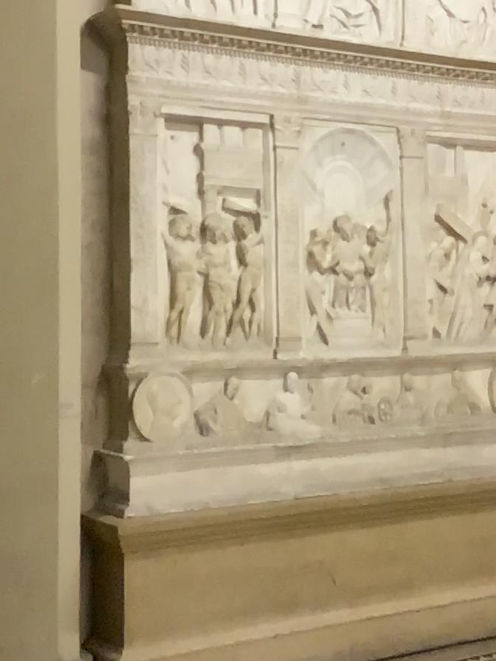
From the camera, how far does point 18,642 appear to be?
181 inches

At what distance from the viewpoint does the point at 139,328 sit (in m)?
4.98

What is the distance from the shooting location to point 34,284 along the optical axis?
15.2 feet

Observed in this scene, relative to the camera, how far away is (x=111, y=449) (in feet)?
16.3

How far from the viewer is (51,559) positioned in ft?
15.3

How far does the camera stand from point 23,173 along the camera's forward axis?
15.0ft

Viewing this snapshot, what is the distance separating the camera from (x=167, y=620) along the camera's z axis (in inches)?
196
